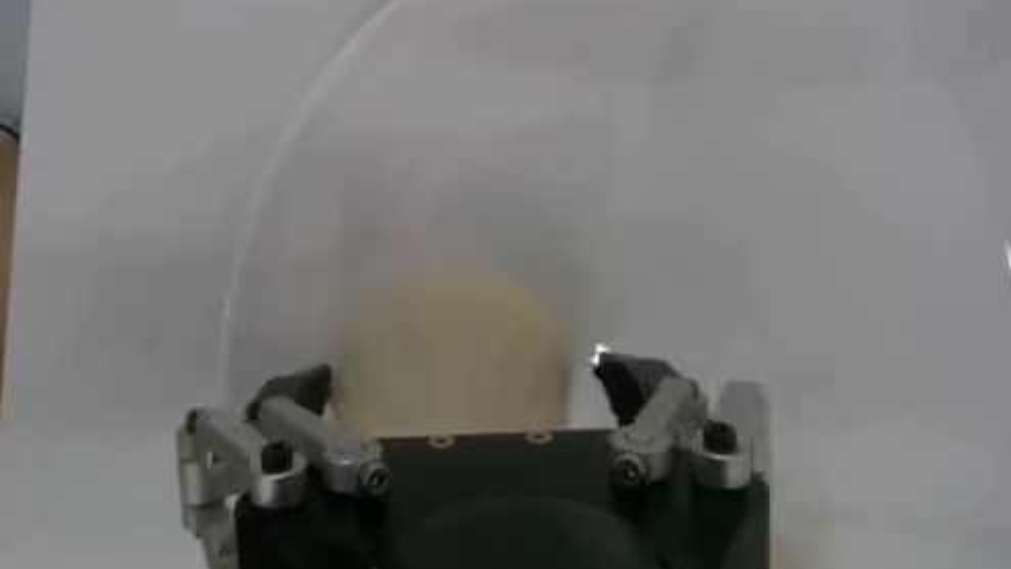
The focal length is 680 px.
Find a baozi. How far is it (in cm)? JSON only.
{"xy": [457, 342], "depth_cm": 23.3}
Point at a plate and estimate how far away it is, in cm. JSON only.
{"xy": [692, 138], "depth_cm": 22.7}
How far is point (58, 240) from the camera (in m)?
0.226
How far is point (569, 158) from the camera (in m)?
0.225
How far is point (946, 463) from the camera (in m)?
0.236
